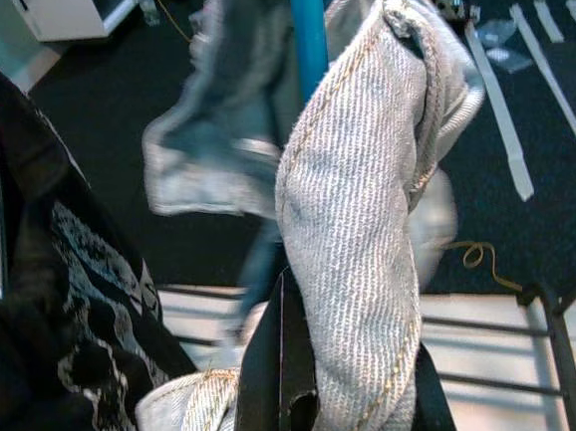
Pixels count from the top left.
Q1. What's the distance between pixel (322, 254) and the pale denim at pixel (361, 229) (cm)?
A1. 0.7 centimetres

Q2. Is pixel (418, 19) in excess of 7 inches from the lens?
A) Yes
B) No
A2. B) No

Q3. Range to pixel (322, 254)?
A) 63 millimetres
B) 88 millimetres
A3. A) 63 millimetres

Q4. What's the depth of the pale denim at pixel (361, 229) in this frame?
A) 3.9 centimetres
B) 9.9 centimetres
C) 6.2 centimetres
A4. C) 6.2 centimetres

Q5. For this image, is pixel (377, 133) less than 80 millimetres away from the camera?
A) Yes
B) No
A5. A) Yes

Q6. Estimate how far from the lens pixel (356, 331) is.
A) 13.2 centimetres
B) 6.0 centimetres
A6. B) 6.0 centimetres

